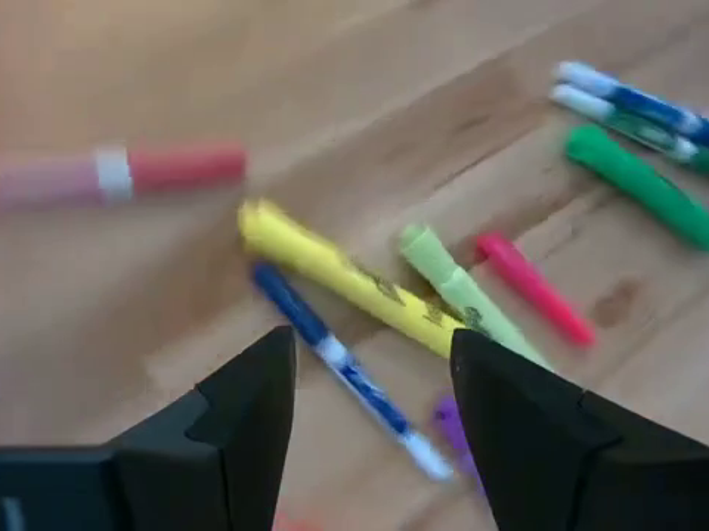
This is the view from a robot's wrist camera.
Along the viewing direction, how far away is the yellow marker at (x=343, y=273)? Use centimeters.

21.0 cm.

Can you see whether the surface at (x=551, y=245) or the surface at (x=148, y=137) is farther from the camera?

The surface at (x=551, y=245).

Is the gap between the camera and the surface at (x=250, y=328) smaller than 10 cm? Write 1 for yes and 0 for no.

0

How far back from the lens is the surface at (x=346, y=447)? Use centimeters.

22.6 cm.

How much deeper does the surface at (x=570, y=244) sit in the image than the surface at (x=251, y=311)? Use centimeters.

4.9 cm.

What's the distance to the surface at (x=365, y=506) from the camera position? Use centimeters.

22.9 cm.

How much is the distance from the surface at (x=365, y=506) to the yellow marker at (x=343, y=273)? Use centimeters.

11.5 cm.

